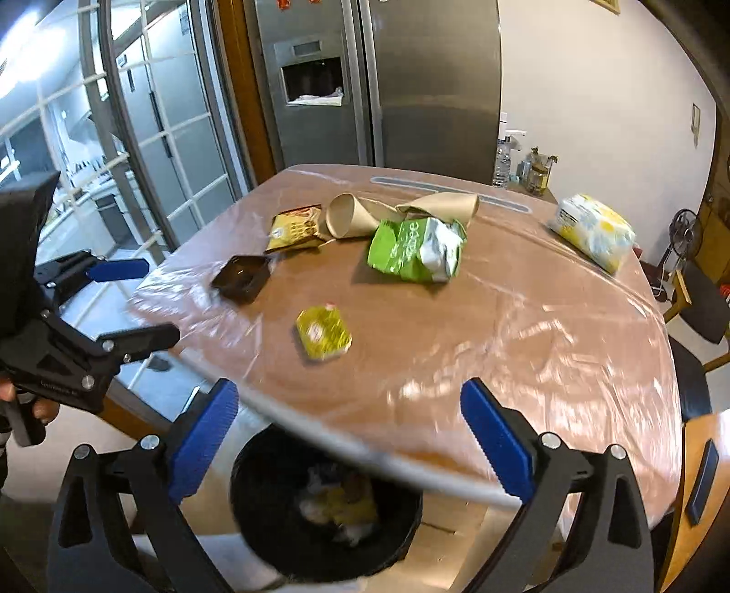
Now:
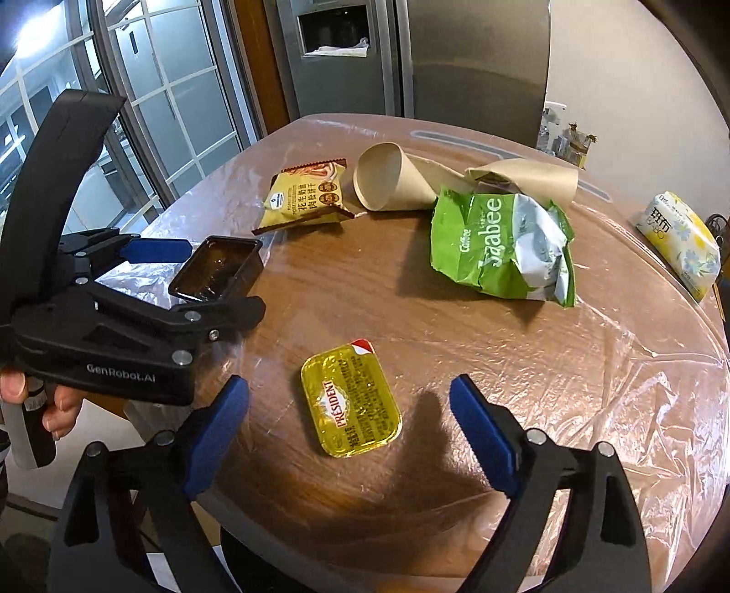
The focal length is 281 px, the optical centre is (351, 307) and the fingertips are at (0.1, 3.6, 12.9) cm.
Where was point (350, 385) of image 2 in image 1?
[324, 324]
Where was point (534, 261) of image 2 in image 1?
[431, 255]
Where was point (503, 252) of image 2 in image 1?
[413, 252]
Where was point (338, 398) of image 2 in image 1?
[318, 330]
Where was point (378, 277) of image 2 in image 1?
[341, 275]
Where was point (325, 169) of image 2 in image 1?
[308, 212]
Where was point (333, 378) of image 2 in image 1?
[315, 321]
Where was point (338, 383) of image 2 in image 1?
[318, 323]
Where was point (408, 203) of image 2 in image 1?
[360, 231]
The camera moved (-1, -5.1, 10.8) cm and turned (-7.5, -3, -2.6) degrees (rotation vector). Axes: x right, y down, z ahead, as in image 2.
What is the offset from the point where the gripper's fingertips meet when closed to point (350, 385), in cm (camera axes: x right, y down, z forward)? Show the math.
Same point in image 1: (324, 324)
Lens distortion: small
With the camera's turn undone = (324, 324) rotated by (7.5, 3, 2.6) degrees = (339, 286)
Disparity in y = 286 - 385 = -99 px
Pixels from centre = 286 - 307 = -21 px
Depth = (focal length * move down - pixels from centre * move ahead) / disparity = (281 * (-5.1) - (-21) * 10.8) / (-99) = (-1433.1 - (-226.8)) / (-99) = -1206.3 / (-99) = 12.2 cm
Right of the camera = (x - centre x) * depth / focal length = (350 - 351) * 12.2 / 281 = 0.0 cm
Down from the camera = (y - centre y) * depth / focal length = (385 - 307) * 12.2 / 281 = 3.4 cm
Offset = (right, down, depth) - fingertips = (0.0, 3.4, 12.2) - (0.1, 3.6, 12.9) = (-0.1, -0.2, -0.7) cm
Between the fingers? yes
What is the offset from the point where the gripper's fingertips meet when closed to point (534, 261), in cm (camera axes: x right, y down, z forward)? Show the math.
Same point in image 1: (431, 255)
Lens distortion: too large to triangulate
Estimated depth: about 12.6 cm
Right of the camera: about 9.8 cm
Down from the camera: about -2.5 cm
Offset = (right, down, depth) - fingertips = (9.8, -2.5, 12.6) - (0.1, 3.6, 12.9) = (9.7, -6.1, -0.3) cm
Between the fingers? no
